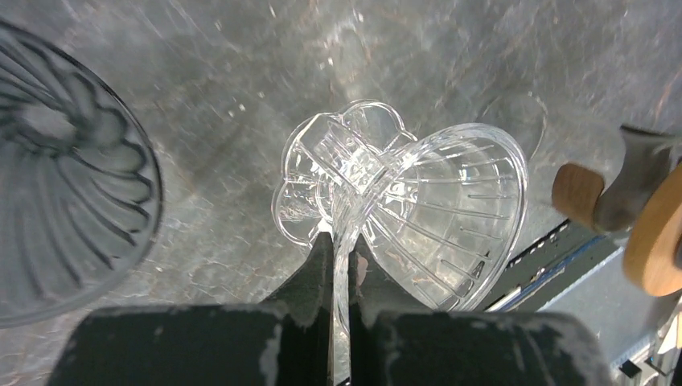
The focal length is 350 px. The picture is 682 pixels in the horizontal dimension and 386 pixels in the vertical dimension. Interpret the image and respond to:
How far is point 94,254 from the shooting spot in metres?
0.210

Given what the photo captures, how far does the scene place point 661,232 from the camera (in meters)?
0.164

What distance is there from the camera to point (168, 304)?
245 millimetres

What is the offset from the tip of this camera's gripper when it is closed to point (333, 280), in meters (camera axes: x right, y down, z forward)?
(-0.002, 0.005, -0.055)

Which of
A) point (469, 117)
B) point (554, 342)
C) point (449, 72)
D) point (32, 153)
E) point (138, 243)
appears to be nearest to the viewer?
point (554, 342)

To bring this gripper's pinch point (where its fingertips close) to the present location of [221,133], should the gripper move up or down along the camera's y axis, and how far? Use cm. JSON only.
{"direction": "up", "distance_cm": 5.5}

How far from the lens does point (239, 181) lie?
226mm

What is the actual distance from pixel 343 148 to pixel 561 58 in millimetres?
203

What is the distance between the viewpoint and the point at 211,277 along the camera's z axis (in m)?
0.249

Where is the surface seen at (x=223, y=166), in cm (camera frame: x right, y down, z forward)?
(-7.7, -1.8, 21.7)

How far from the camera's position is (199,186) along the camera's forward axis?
217mm

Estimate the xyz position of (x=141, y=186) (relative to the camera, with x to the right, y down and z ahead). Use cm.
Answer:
(-12.1, -0.5, 20.4)

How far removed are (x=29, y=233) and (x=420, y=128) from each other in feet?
0.829

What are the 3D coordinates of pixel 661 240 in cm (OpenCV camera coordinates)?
(15.3, 2.3, 16.7)

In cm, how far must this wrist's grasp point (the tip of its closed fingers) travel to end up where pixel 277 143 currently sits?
10.0

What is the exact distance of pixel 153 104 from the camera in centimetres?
18.8

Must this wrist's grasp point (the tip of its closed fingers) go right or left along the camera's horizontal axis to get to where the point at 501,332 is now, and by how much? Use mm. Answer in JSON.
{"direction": "right", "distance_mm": 16}

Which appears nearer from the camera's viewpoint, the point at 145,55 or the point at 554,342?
the point at 554,342

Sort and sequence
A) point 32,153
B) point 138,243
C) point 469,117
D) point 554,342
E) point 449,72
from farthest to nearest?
1. point 469,117
2. point 449,72
3. point 138,243
4. point 32,153
5. point 554,342

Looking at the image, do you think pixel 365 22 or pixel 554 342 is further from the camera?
pixel 365 22

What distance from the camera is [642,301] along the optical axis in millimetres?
588

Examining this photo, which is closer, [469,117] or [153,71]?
[153,71]

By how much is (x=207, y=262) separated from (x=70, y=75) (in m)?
0.135

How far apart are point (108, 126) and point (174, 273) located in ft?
0.345

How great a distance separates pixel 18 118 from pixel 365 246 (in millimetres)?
181

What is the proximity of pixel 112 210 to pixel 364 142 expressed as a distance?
16.1 cm

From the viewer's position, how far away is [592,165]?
0.366 metres
